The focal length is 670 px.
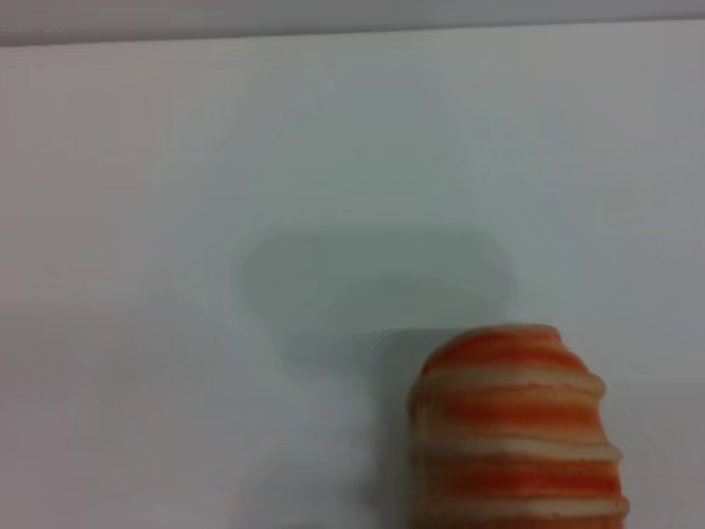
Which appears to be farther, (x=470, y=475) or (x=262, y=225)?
(x=262, y=225)

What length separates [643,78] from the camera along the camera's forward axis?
30.6 centimetres

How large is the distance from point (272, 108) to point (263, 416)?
135 mm

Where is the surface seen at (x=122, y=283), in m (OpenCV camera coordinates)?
(-0.085, 0.006, 0.258)

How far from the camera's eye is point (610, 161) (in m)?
0.286

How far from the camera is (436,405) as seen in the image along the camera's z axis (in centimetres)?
20.5

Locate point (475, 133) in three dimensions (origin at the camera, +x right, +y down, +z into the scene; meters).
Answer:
(0.056, -0.058, 0.291)

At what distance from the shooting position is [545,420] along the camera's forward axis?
19.2 cm

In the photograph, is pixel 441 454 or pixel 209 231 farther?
pixel 209 231

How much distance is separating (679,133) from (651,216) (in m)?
0.046

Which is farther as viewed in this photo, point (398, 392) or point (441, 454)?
point (398, 392)

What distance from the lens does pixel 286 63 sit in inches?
12.01

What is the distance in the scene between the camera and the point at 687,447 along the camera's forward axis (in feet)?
0.775

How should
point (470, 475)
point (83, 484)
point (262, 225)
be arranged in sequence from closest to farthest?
point (470, 475) < point (83, 484) < point (262, 225)

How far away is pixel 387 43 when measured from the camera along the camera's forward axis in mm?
311

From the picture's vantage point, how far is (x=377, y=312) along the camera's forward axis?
0.255 m

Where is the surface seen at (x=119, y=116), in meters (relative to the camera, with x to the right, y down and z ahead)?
(-0.097, -0.065, 0.291)

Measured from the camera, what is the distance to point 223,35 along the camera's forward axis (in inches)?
12.28

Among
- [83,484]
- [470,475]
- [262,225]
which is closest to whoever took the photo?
[470,475]

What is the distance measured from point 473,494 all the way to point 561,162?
15.6cm

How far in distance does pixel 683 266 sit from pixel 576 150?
6.4 centimetres

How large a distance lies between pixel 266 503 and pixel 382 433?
0.046 metres

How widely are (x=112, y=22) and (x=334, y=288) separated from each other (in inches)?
6.26
